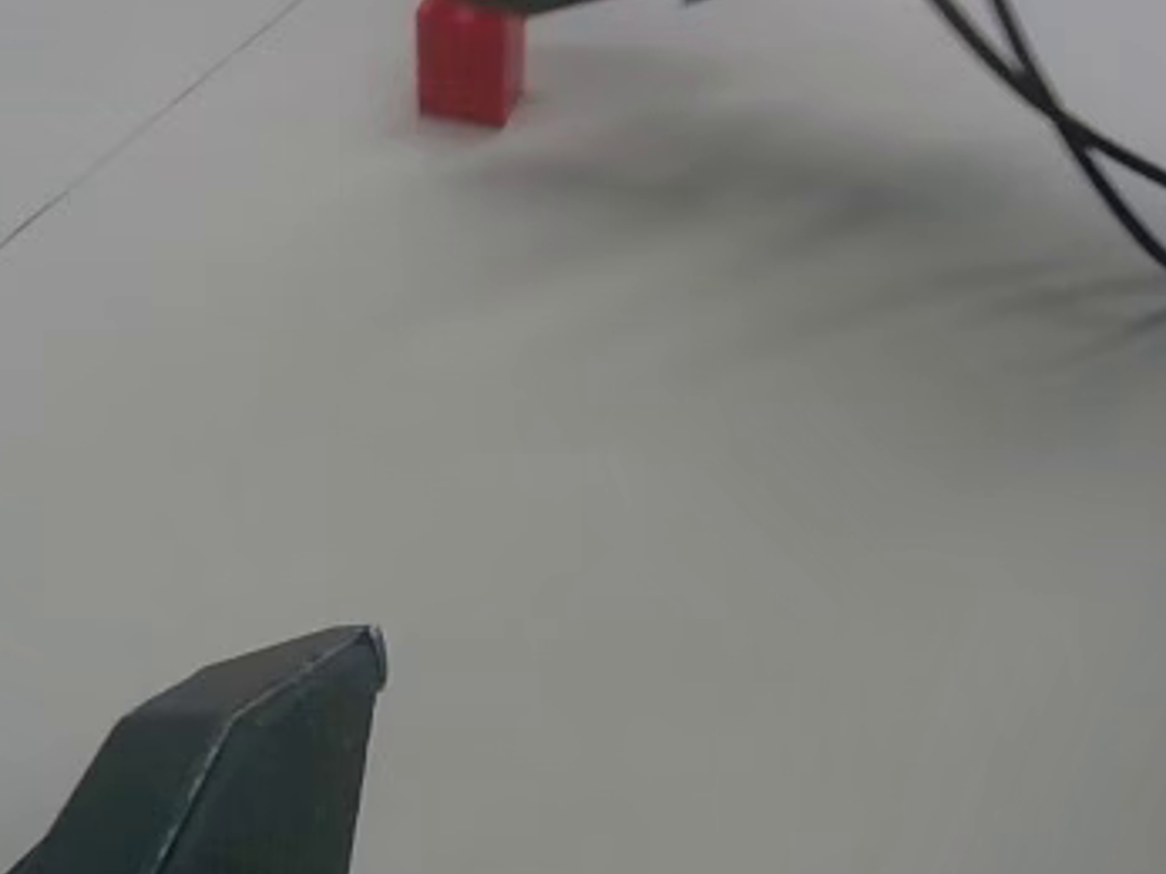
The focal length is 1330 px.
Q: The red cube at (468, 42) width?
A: 3.3 centimeters.
